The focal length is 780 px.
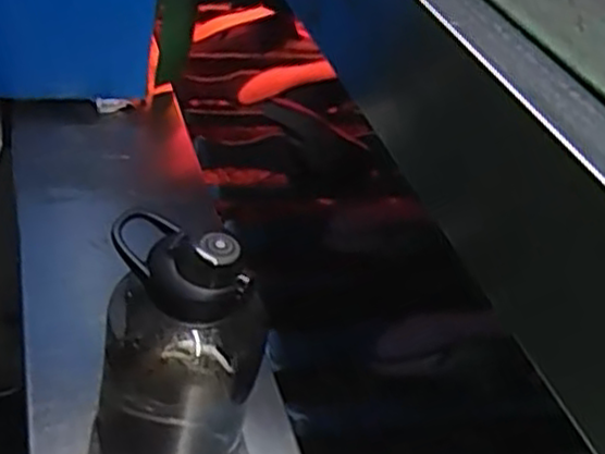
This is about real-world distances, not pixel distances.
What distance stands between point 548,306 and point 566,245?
5.2 cm

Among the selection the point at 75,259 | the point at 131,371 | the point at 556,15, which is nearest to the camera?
the point at 556,15

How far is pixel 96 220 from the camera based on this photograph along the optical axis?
0.922 metres

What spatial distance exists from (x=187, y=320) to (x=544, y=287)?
26.4 cm

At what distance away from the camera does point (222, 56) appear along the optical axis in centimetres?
138.8

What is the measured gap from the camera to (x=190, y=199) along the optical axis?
1.100m

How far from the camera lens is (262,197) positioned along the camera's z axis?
4.004ft

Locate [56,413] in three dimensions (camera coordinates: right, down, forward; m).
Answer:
(-0.228, 0.171, 0.693)

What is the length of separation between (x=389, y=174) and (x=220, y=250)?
680mm

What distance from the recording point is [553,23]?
486 millimetres

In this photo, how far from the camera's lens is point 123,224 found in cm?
58.6

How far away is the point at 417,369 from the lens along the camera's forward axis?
0.872 m

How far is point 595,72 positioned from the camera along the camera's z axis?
447 millimetres

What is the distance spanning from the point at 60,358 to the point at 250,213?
0.502 m

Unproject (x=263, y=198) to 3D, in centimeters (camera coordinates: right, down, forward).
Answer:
(-6.7, -4.4, 121.9)

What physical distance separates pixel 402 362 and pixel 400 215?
0.684ft

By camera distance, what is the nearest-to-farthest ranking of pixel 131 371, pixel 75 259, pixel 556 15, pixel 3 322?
pixel 556 15 < pixel 131 371 < pixel 75 259 < pixel 3 322

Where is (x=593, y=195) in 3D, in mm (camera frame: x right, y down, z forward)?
(201, -23, 602)

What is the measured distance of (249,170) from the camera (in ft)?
4.002

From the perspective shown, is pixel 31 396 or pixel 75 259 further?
pixel 75 259

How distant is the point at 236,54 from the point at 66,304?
0.716 m

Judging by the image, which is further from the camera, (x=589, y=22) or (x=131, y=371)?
(x=131, y=371)
